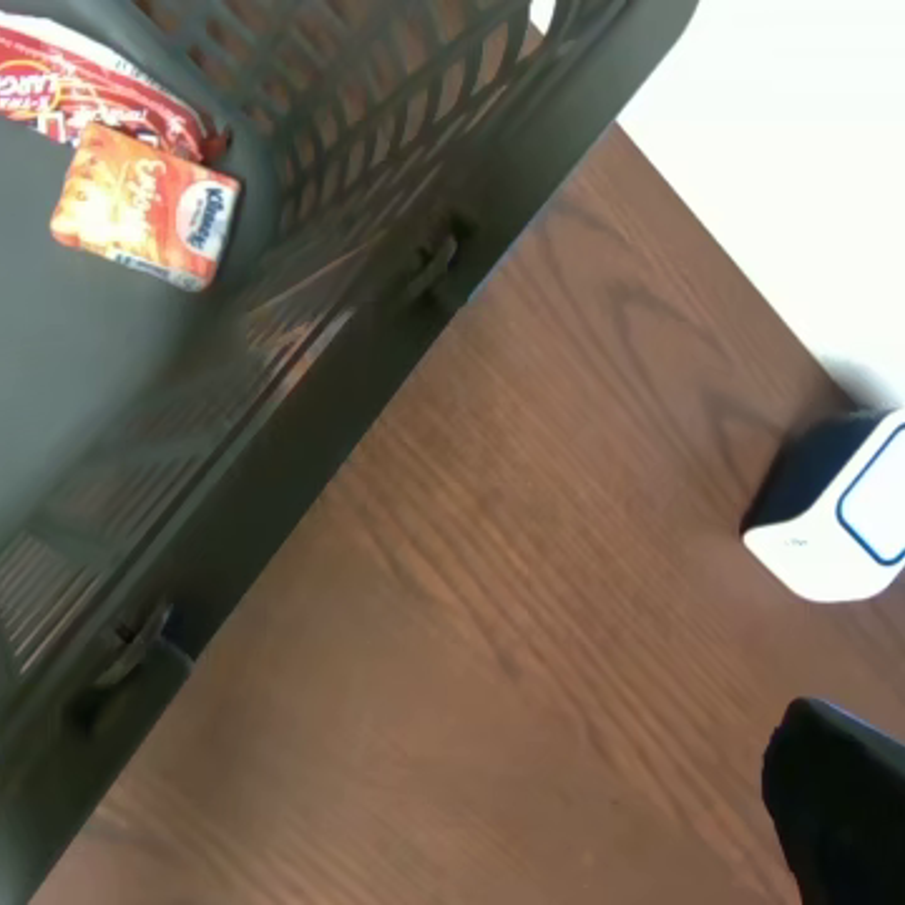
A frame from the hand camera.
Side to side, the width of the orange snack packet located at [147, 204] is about 7.2 centimeters.
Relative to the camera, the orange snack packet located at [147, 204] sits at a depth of 36.5 centimeters.
